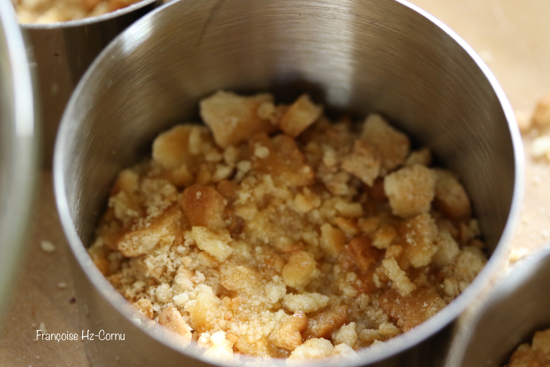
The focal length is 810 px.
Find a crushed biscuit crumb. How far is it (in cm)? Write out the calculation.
Location: (286, 231)
Edges: (99, 225), (481, 242)
Span in the image = √((481 − 99)² + (242 − 225)²) = 382 px
Real span ≈ 7.3 cm
Depth = focal length × real span / span in the image = 810 × 7.3 / 382 = 15.5 cm
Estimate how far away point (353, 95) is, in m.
0.172
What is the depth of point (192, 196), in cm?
15.5
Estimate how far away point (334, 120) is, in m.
0.178
